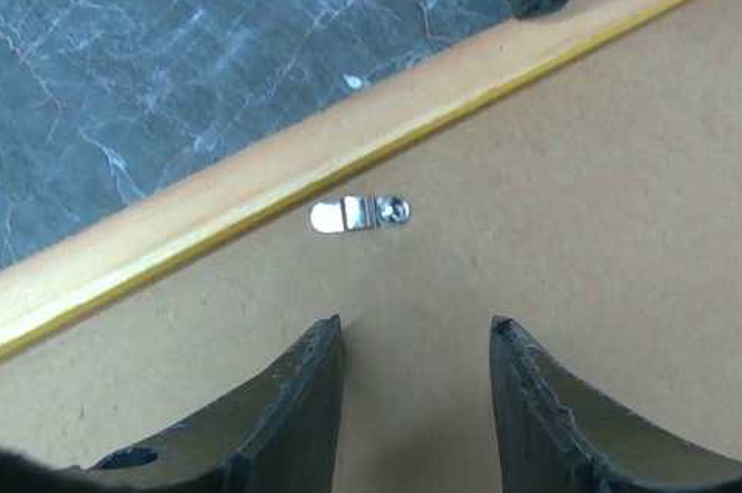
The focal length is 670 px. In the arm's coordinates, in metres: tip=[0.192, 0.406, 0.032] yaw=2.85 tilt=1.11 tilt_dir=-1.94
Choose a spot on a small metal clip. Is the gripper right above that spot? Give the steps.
Small metal clip: pixel (355, 213)
Where the gripper would land: (408, 337)
Gap right in the picture ≈ -0.014 m
Gap up in the picture ≈ 0.029 m
Picture right, in the arm's axes = (cos(yaw), sin(yaw)) = (cos(2.85), sin(2.85)) = (-0.958, 0.287)
Picture up, in the arm's axes = (-sin(yaw), cos(yaw)) = (-0.287, -0.958)
Move = gap right · picture right + gap up · picture up = -0.014 · (-0.958, 0.287) + 0.029 · (-0.287, -0.958) = (0.005, -0.032) m
New position = tip + move = (0.192, 0.406) + (0.005, -0.032) = (0.197, 0.374) m
Distance to move = √(0.005² + (-0.032)²) = 0.032 m
Lined up (within 0.02 m)? 0.032 ≥ 0.02, so no
